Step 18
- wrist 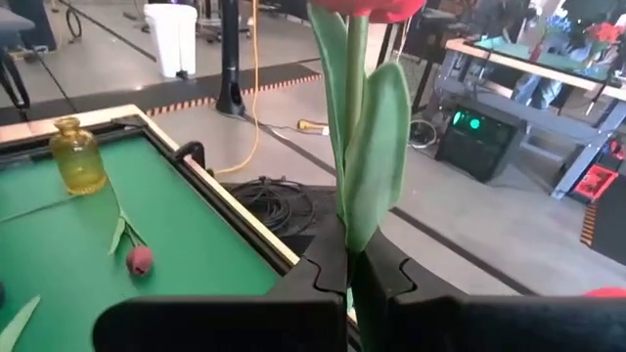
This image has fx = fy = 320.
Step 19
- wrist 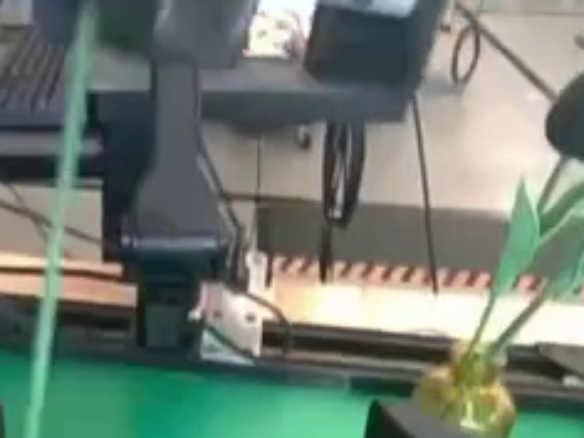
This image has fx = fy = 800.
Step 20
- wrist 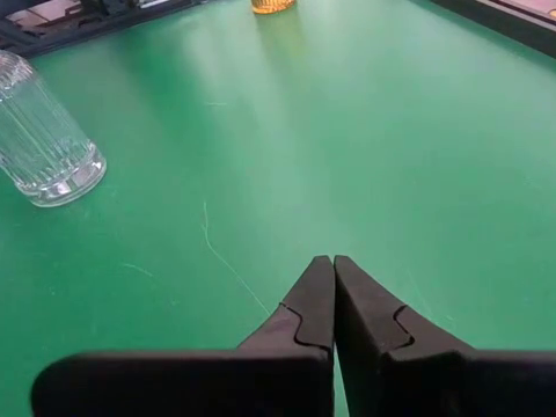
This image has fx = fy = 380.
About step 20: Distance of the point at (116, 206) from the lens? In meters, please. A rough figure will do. 0.3 m
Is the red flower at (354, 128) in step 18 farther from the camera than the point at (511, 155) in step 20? nope
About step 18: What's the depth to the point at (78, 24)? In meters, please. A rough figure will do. 3.9 m
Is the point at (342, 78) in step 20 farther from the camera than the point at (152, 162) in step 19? nope
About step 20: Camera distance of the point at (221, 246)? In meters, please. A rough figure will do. 0.2 m
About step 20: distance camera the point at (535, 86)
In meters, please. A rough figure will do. 0.3 m
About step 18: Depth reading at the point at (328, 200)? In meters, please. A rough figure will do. 1.1 m
